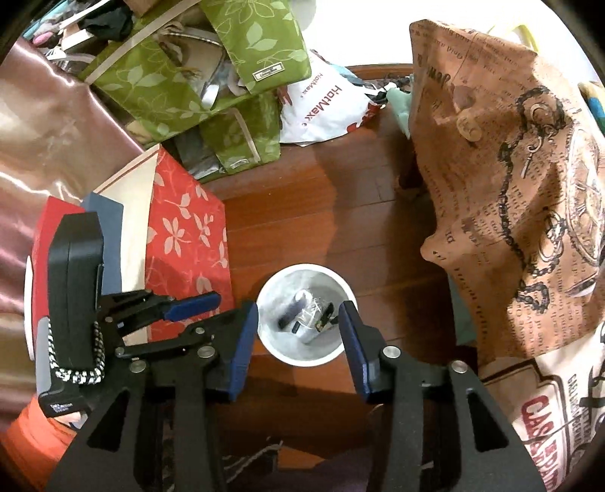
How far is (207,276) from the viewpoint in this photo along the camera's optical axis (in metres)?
0.516

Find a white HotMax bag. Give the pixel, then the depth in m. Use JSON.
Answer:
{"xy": [325, 106], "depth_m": 0.594}

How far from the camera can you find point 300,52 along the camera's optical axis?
12.74 inches

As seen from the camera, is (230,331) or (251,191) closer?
(230,331)

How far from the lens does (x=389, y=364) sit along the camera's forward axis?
68mm

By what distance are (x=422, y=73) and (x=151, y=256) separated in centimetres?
54.5

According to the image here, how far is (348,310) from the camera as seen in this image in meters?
0.104

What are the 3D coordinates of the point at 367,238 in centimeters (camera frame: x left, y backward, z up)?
(-19.0, -59.5, 3.2)

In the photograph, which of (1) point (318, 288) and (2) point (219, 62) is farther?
(1) point (318, 288)

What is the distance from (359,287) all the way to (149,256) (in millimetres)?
472

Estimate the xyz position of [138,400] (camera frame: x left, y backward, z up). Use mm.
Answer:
(47, -47, -45)

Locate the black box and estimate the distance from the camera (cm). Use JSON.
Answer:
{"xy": [326, 316], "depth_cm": 54.2}

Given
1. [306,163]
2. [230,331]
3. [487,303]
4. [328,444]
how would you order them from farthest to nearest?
1. [306,163]
2. [328,444]
3. [487,303]
4. [230,331]

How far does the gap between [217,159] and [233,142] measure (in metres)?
0.119

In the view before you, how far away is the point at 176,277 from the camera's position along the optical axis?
0.407 meters

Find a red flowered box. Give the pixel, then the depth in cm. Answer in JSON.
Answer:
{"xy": [182, 235], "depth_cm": 45.1}

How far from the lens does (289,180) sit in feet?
2.287

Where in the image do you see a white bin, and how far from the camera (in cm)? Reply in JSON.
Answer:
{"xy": [306, 267], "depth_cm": 42.7}

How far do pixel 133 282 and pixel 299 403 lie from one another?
19.10 inches

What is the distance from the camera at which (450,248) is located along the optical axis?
0.217 metres

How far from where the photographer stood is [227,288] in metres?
0.607

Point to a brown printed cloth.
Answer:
(510, 170)

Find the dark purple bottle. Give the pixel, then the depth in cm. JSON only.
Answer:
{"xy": [289, 312], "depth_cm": 55.8}
